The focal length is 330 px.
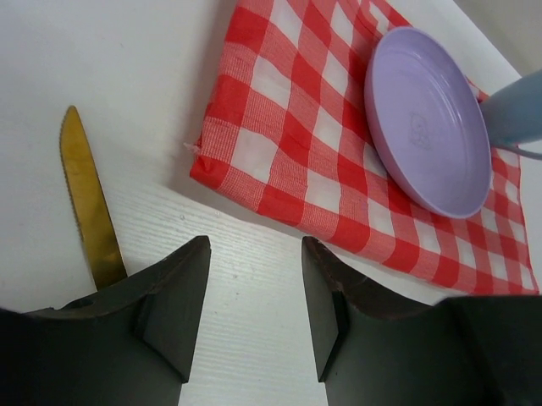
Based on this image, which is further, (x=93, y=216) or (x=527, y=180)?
(x=527, y=180)

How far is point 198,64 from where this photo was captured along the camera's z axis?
225 millimetres

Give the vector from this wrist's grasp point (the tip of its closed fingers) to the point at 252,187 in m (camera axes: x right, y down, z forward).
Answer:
(-0.007, -0.029, 0.053)

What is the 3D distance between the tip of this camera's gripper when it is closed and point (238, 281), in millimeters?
72

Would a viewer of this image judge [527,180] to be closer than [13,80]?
No

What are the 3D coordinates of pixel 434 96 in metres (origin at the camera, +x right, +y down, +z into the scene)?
(0.182, -0.126, 0.372)

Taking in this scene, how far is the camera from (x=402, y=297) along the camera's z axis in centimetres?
8.1

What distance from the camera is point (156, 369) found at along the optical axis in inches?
3.11

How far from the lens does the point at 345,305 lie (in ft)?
0.245

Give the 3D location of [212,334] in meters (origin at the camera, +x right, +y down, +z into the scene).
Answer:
(-0.036, 0.075, 0.196)

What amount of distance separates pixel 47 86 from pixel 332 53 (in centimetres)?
20.8

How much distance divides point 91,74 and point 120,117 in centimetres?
2.8

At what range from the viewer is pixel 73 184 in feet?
0.558

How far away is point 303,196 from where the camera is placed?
22.7 centimetres

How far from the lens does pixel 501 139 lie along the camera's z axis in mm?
410

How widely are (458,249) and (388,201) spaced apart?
4.02 inches

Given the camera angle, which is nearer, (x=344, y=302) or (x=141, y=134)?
(x=344, y=302)

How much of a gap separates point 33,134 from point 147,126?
0.058m

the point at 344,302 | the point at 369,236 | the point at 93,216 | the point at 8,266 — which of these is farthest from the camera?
the point at 369,236

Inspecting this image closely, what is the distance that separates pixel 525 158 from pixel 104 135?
595mm

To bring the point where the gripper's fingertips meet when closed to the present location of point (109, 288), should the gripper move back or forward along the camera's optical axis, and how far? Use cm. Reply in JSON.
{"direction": "back", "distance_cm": 6.2}

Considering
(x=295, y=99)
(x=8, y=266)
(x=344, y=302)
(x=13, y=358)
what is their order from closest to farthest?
(x=13, y=358)
(x=344, y=302)
(x=8, y=266)
(x=295, y=99)

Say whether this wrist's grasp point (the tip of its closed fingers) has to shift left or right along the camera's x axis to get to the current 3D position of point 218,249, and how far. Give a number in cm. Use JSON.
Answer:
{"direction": "left", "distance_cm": 2.8}

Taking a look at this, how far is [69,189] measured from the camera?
0.169m

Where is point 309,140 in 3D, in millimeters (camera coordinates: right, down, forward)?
(27, -49, 244)

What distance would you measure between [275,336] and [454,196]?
0.244 m

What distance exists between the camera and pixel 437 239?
1.015 feet
